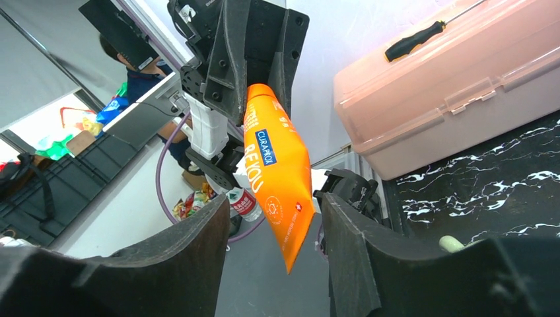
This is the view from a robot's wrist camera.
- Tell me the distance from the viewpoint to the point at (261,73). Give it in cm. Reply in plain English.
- Approximately 27.4cm.
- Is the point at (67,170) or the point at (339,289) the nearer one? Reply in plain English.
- That's the point at (339,289).
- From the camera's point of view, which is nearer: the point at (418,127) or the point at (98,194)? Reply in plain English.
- It's the point at (418,127).
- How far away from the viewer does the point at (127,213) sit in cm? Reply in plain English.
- 248.9cm.
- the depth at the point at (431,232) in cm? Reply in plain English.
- 46.3cm or so.
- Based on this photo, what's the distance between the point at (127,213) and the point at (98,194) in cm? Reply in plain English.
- 29.5cm or so.
